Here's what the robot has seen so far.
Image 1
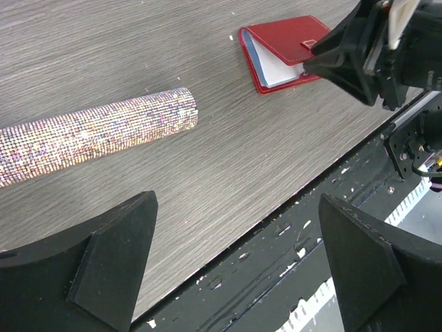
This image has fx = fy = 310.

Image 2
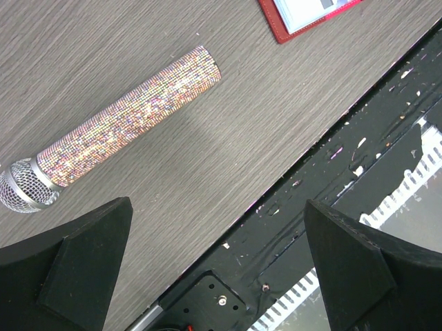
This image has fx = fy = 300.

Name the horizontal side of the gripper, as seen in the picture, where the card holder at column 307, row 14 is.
right
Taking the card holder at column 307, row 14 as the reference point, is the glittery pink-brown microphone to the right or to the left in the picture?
left
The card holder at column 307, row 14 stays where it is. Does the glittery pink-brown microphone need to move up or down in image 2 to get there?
up
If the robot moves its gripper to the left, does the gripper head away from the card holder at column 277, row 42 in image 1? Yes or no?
yes
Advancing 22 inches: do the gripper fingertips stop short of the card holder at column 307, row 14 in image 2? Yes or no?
no
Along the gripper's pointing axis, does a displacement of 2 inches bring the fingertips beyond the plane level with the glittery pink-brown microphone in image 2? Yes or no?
no
